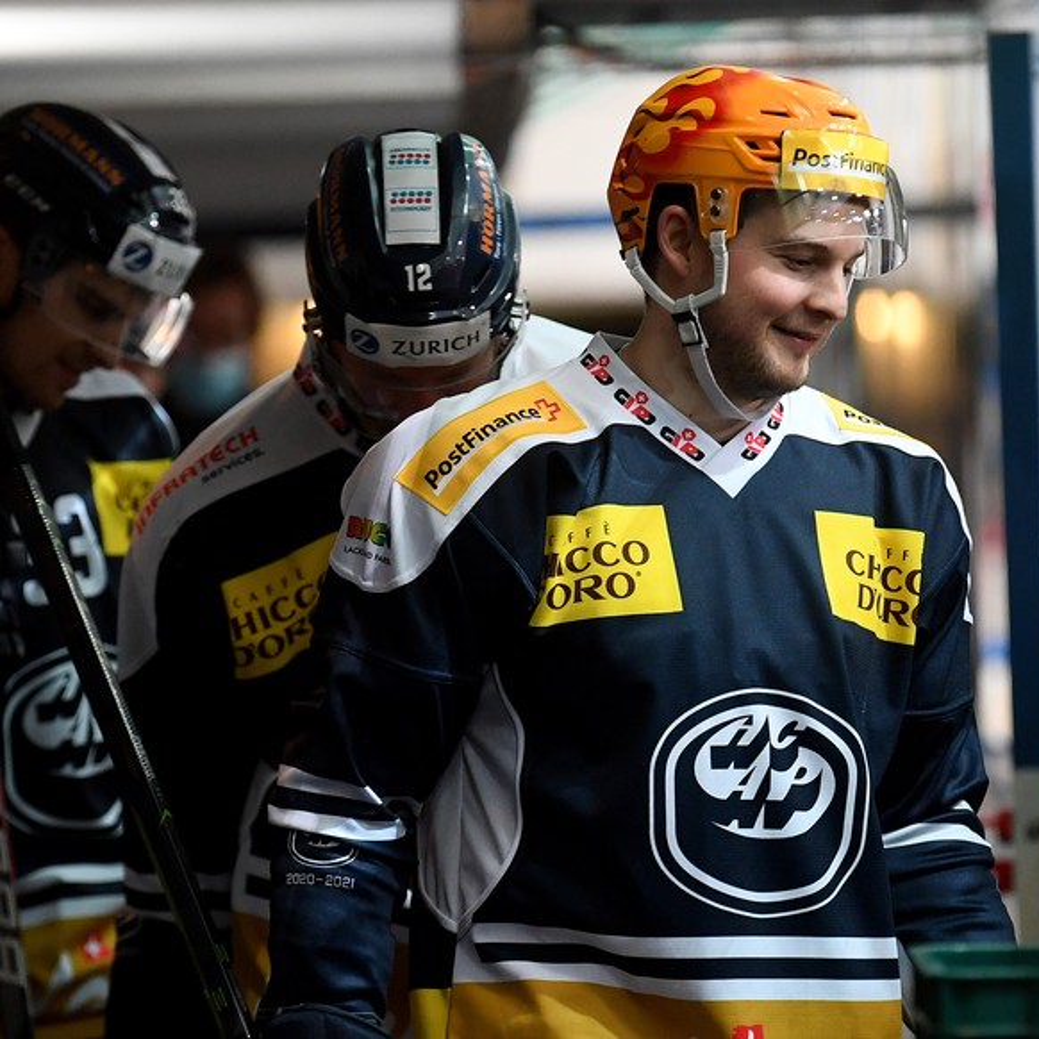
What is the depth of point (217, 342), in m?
10.555
